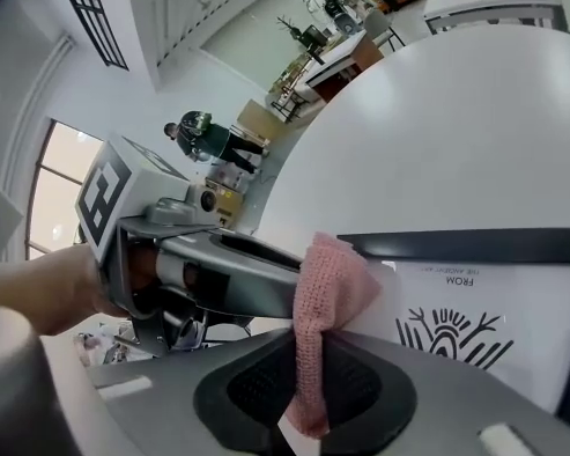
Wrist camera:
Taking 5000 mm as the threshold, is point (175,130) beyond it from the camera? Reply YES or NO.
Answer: NO
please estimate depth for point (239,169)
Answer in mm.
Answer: 3195 mm
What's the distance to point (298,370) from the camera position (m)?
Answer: 0.086 m
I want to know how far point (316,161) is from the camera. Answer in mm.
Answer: 216 mm
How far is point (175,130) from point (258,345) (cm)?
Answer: 391.5 cm
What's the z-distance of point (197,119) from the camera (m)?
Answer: 2.486 m
